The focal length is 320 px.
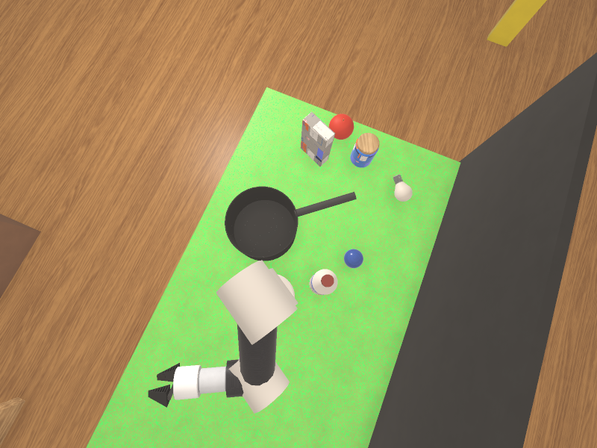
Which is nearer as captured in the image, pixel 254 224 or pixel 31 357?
pixel 254 224

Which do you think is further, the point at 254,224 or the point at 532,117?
the point at 254,224

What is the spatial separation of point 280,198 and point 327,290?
1.026ft

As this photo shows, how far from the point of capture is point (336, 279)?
0.82 m

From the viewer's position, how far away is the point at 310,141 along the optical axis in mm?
955

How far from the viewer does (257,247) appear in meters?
0.98

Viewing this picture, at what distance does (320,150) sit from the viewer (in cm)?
94.4

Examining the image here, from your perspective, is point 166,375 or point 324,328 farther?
point 324,328

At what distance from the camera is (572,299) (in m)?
1.63

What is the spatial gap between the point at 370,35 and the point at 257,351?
197.1cm

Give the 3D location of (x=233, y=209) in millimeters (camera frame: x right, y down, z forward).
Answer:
(-186, -42, 934)

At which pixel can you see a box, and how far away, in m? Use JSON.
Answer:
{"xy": [316, 139], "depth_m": 0.907}

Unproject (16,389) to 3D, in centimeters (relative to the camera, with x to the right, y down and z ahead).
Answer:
(-128.6, 75.5, 147.6)

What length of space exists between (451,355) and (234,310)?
450mm

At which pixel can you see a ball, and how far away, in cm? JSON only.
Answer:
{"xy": [353, 258], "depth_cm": 92.5}

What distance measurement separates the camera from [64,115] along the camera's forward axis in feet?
5.83

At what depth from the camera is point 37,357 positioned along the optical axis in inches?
59.36

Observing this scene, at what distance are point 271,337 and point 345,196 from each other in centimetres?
42.6

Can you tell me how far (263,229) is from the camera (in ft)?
3.25

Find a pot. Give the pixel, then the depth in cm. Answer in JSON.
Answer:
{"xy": [268, 221], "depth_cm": 99.6}

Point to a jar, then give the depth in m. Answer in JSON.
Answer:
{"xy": [364, 150], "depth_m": 0.939}
